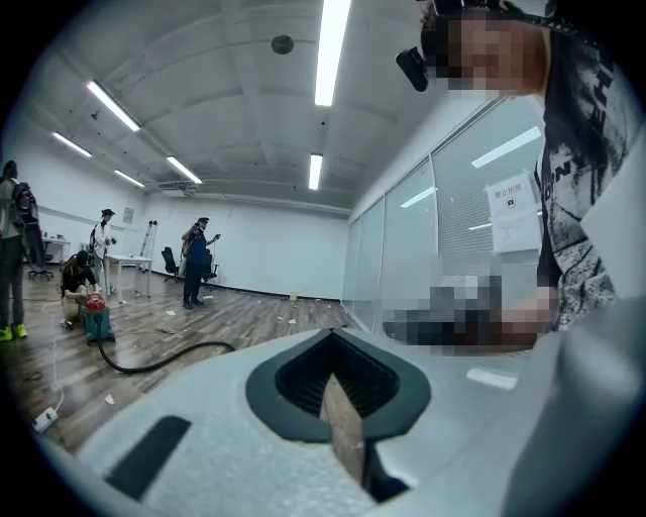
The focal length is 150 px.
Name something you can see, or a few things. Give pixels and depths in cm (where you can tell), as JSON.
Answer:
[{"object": "black hose", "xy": [174, 356]}, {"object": "small vacuum cleaner", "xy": [97, 320]}, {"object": "wood floor", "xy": [251, 316], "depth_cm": 257.4}, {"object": "glass wall", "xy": [419, 243]}, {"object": "white power strip", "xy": [43, 419]}, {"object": "crouching person", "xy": [76, 278]}]

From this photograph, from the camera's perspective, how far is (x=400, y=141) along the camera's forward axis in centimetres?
189.7

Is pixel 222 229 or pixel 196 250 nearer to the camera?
pixel 196 250

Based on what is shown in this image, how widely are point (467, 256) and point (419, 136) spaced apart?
160.3 centimetres

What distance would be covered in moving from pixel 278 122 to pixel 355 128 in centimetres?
155.3

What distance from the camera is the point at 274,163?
12.050 feet

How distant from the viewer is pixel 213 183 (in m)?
3.660

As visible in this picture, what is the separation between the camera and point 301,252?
179.19 inches

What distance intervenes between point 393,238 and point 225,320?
2943 millimetres

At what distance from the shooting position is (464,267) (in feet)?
3.114

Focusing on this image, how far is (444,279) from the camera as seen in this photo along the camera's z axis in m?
1.137

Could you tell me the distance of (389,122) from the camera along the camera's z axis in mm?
2066

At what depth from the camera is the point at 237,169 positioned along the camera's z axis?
3869 mm

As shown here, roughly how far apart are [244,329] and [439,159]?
3.288m

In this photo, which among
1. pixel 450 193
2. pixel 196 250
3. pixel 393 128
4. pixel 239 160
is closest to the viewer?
pixel 450 193

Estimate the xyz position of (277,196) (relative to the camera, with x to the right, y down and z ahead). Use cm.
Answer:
(-148.5, -181.8, 420.7)

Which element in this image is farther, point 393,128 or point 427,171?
point 393,128

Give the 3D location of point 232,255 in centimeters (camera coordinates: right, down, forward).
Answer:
(-288.2, -6.2, 422.1)
